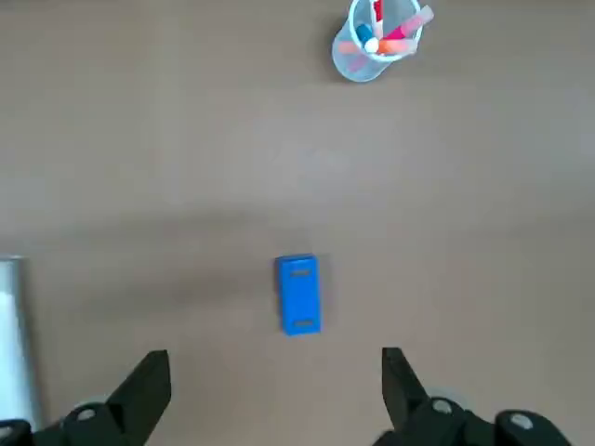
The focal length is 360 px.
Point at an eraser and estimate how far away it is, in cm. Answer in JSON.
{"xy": [301, 295], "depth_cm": 50.1}
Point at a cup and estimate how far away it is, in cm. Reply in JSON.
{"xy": [370, 57], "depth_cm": 42.7}
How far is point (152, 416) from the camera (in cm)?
12.3
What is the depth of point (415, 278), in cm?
55.5
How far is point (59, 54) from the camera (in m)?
0.470
